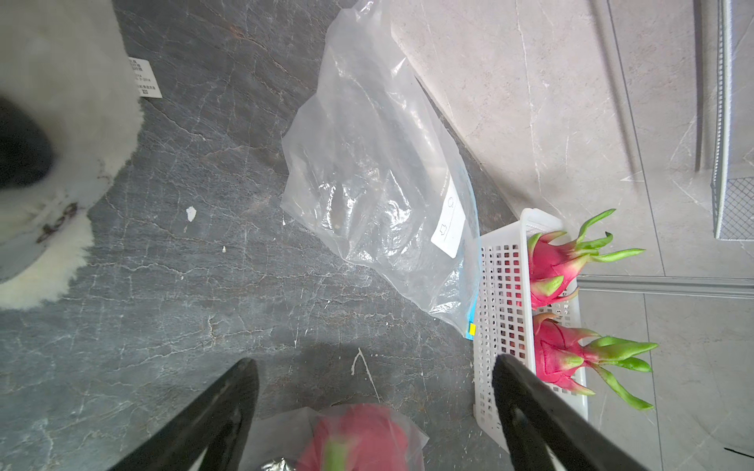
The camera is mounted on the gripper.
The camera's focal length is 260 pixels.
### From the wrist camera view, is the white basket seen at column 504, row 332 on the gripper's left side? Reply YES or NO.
NO

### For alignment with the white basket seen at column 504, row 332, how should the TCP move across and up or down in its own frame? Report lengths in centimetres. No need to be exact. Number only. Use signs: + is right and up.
(19, -22)

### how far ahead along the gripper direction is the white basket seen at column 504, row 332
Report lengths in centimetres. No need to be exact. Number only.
22

